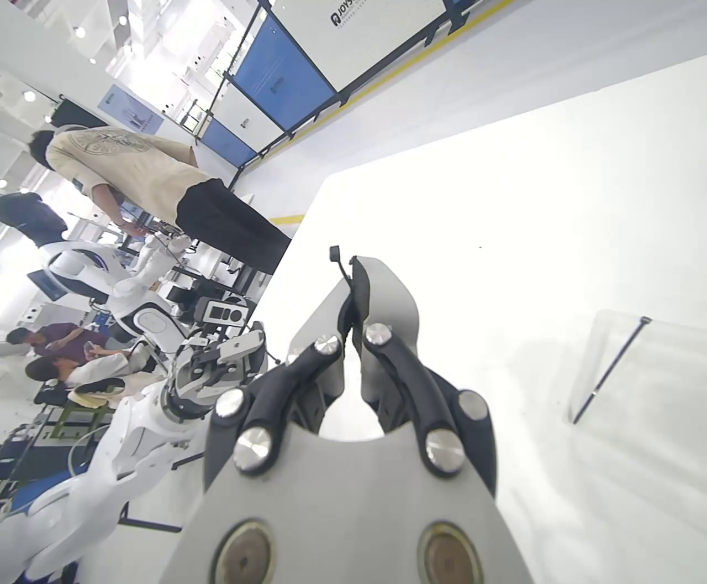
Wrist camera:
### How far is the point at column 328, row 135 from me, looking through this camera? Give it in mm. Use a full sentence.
The depth of the point at column 328, row 135 is 2461 mm.

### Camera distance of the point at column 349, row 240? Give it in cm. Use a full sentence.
From the viewpoint of this photo, the point at column 349, row 240 is 54 cm away.

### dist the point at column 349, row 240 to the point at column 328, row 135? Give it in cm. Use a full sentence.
Taking depth into account, the point at column 349, row 240 and the point at column 328, row 135 are 237 cm apart.

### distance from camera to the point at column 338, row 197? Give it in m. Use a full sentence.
The z-distance from the camera to the point at column 338, row 197 is 0.65 m.

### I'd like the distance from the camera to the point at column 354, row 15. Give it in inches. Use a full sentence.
Looking through the camera, the point at column 354, row 15 is about 76 in away.

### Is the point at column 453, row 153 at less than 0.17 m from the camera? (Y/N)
N.

